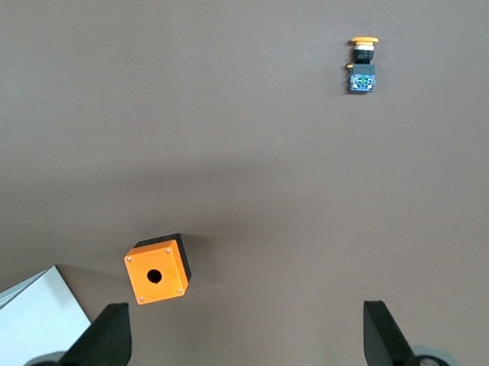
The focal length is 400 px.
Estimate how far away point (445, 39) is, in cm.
58.7
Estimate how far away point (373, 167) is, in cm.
61.8
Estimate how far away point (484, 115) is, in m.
0.61
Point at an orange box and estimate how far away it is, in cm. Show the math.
Location: (158, 265)
Opposite edges: (129, 276), (187, 262)
Apparent size = sqrt((187 - 129)^2 + (276 - 262)^2) = 60 px
True size: about 8.5 cm
Distance from the camera = focal length * true size / apparent size = 400 * 8.5 / 60 = 56.7 cm
